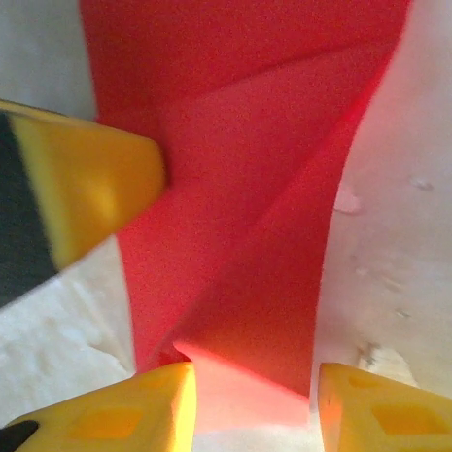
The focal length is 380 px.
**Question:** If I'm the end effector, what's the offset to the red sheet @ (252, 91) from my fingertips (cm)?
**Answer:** 0.1 to the left; 6.4 up; 3.0 forward

